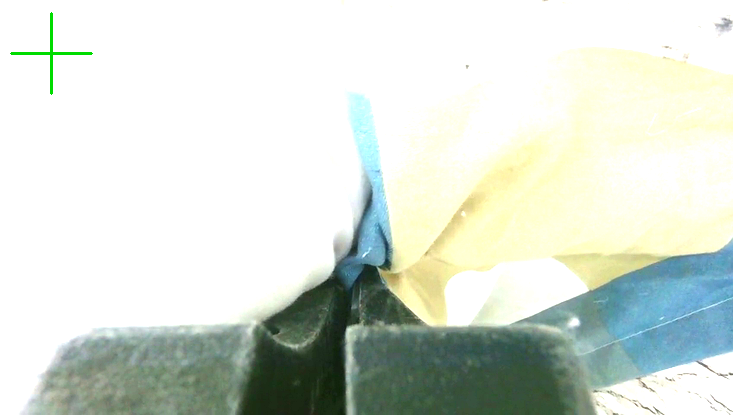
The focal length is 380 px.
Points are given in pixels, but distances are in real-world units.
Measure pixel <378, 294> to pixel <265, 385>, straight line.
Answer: The vector from pixel <378, 294> to pixel <265, 385> has a length of 5.9 cm.
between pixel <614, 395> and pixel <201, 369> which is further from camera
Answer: Between pixel <201, 369> and pixel <614, 395>, the one that lies farther from the camera is pixel <614, 395>.
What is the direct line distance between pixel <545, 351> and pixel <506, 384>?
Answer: The direct distance between pixel <545, 351> and pixel <506, 384> works out to 0.5 cm.
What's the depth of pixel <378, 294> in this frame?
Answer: The camera is separated from pixel <378, 294> by 9.5 cm.
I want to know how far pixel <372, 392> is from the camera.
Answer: Seen from the camera, pixel <372, 392> lies at a depth of 3.0 cm.
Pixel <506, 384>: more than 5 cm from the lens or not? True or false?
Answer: False
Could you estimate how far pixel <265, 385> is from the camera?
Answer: The distance from the camera to pixel <265, 385> is 3.8 cm.
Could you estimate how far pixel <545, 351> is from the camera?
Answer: The camera sees pixel <545, 351> at a depth of 3.2 cm.
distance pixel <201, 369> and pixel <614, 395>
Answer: Pixel <614, 395> lies at a distance from pixel <201, 369> of about 26.6 cm.
